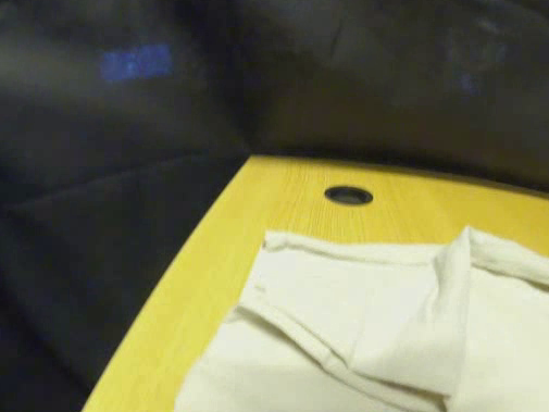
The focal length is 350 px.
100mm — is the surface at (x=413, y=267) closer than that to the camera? no
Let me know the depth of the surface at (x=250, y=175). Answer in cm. 47.8cm
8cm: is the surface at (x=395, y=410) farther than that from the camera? yes
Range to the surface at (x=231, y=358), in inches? 7.0in
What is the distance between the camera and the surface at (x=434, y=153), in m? 0.469m
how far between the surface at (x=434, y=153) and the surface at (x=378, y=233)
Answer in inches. 8.8in
